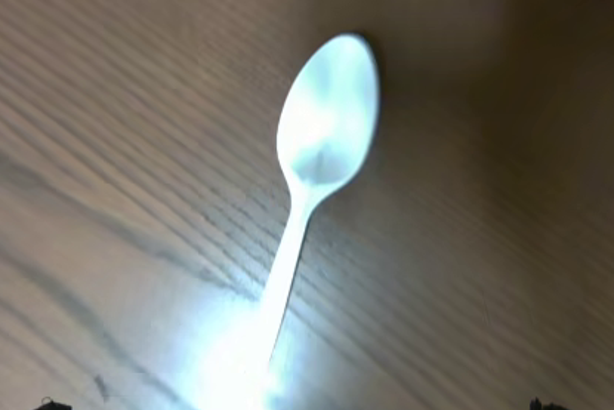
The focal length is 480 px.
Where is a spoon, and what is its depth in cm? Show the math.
Location: (330, 107)
Edges: (260, 309), (359, 37)
Size in the image = √((359 − 260)² + (309 − 37)²) = 289 px
Real size ≈ 12.1 cm
Distance from the camera = focal length × real size / size in the image = 480 × 12.1 / 289 = 20.1 cm
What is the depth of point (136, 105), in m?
0.212
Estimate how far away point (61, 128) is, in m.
0.218
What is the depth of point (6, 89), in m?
0.217
